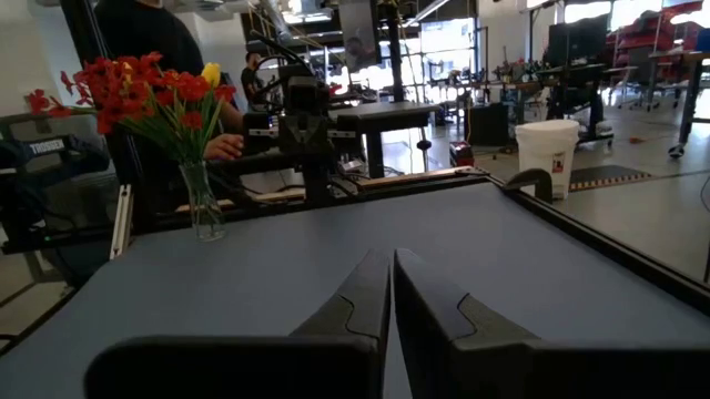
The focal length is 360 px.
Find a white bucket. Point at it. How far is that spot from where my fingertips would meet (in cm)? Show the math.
Where the fingertips would meet: at (393, 263), depth ~ 10.9 cm
White bucket: at (546, 144), depth ~ 266.3 cm
Forward = object depth - fingertip depth = 266.3 - 10.9 = 255.4 cm
Right of the fingertips ~ 138.4 cm
Down from the fingertips ~ -44.3 cm
Total distance = sqrt(forward**2 + right**2 + down**2) = sqrt(255.4**2 + 138.4**2 + (-44.3)**2) = 293.8 cm
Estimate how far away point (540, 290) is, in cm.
39.6
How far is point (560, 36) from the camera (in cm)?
398.9
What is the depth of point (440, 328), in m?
0.063
